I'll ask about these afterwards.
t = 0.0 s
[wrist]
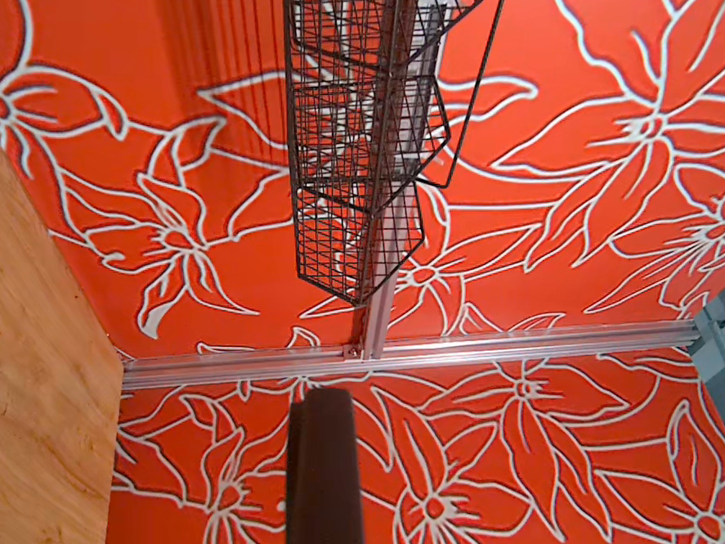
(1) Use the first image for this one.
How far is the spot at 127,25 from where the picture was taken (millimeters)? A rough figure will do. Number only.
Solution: 469
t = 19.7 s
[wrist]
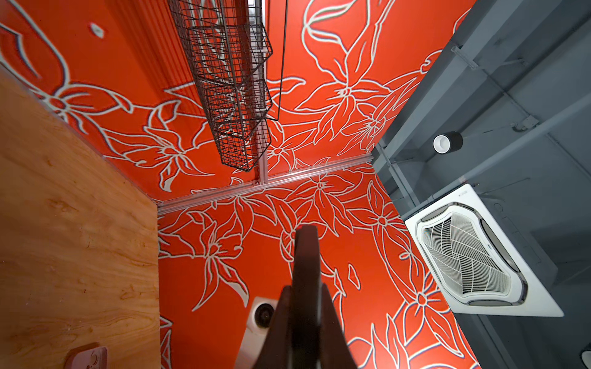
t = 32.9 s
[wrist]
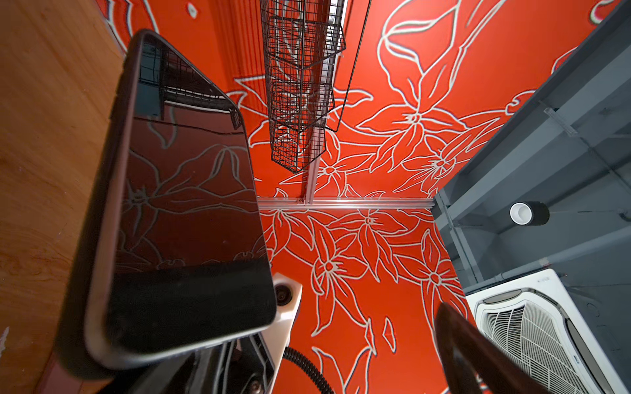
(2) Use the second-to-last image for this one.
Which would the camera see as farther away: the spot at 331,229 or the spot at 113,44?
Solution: spot at 331,229
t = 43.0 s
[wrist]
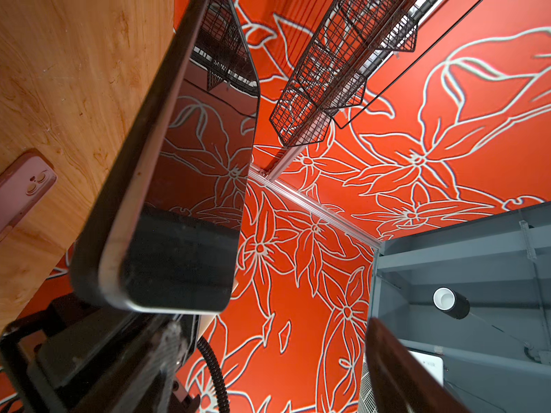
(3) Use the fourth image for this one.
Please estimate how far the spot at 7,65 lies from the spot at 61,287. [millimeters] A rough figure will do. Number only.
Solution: 526
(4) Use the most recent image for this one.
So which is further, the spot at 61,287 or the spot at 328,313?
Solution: spot at 328,313
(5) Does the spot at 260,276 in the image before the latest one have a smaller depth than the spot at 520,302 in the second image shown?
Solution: Yes.
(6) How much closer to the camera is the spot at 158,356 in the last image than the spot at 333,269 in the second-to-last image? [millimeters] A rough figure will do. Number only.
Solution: 699
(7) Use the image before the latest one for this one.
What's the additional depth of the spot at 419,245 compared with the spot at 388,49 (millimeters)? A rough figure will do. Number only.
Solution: 402
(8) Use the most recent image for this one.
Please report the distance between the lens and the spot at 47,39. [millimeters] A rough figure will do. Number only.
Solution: 247
